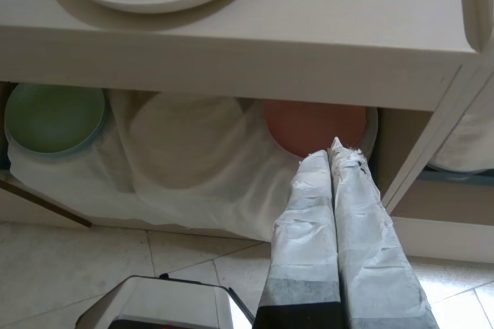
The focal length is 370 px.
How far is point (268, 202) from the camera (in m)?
0.733
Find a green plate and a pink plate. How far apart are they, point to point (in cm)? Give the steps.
Green plate: pixel (53, 118), depth ≈ 75.5 cm
Pink plate: pixel (313, 125), depth ≈ 71.1 cm
Offset in the image plane ≈ 53.8 cm
Depth offset = 75.5 - 71.1 = 4.4 cm
Total distance = sqrt(offset in the image plane^2 + depth offset^2) = sqrt(53.8^2 + 4.4^2) = 54.0 cm
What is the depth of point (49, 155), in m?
0.720
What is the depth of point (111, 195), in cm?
76.2
